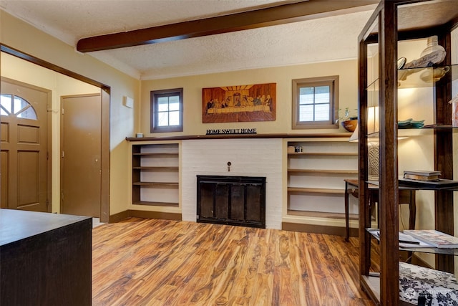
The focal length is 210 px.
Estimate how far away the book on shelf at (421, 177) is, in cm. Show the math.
Opposite edges: (403, 177), (438, 178)
Physical size ≈ 24.5 cm
Size in the image = √((438 − 403)² + (178 − 177)²) = 35 px
Distance from the camera = focal length × physical size ÷ size in the image = 210 × 24.5 ÷ 35 = 147.0 cm
